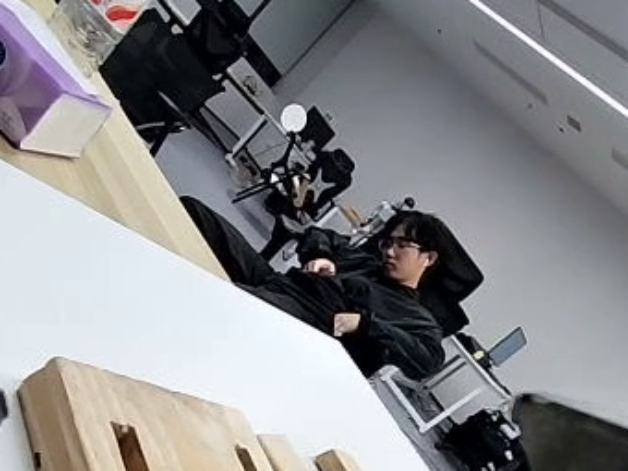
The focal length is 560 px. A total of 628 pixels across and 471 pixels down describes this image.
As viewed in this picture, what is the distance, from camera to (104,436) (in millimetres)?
213

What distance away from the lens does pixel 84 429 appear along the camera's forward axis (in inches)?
8.15

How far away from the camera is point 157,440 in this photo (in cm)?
24.2

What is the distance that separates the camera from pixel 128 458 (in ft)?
0.739

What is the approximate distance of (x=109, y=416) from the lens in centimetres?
22.7

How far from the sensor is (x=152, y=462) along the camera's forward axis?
0.743 feet

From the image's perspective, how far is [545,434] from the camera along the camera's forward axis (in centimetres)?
8.3
